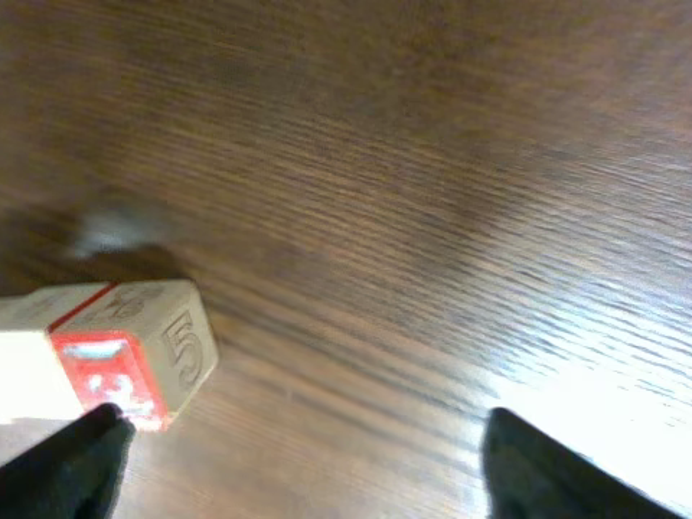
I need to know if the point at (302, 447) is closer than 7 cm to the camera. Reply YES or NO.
NO
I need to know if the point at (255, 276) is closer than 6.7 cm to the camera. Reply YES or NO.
NO
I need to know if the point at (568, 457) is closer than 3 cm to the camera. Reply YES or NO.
NO
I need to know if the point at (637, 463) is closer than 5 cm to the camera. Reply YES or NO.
NO
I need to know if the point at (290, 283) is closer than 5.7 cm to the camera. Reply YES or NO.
NO
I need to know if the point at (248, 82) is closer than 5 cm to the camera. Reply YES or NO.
NO
